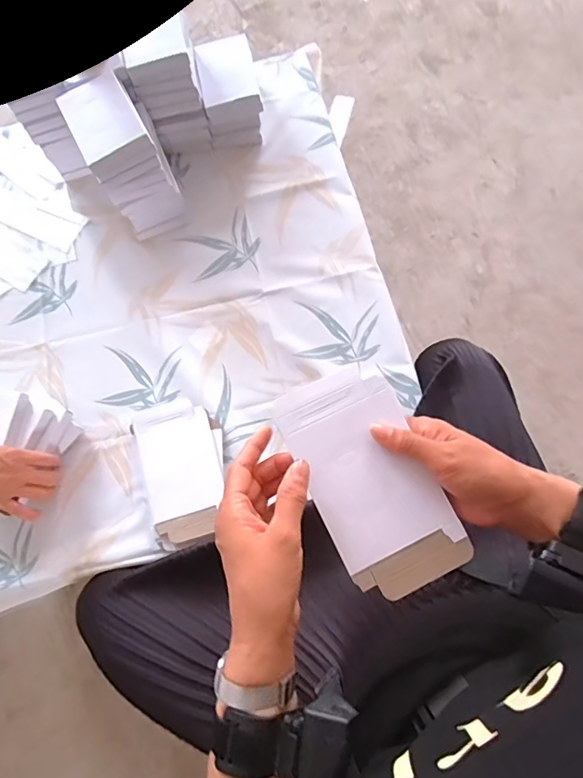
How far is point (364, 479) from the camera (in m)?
0.405
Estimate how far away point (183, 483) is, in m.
0.658
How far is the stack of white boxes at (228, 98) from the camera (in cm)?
81.7
